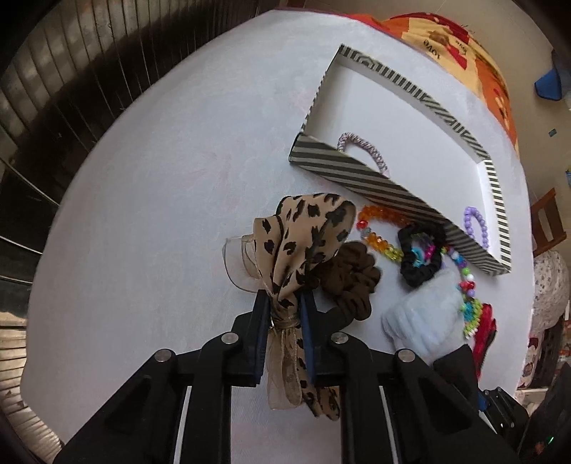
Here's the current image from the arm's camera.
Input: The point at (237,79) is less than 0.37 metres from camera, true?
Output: yes
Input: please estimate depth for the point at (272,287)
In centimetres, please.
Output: Roughly 11.2 centimetres.
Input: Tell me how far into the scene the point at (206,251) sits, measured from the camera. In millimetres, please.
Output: Maybe 136 millimetres.
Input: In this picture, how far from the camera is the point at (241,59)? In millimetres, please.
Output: About 193 millimetres from the camera.
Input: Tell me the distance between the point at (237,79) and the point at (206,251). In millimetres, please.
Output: Looks like 182 millimetres.
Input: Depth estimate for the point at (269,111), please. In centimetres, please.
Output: Somewhere near 17.8 centimetres.
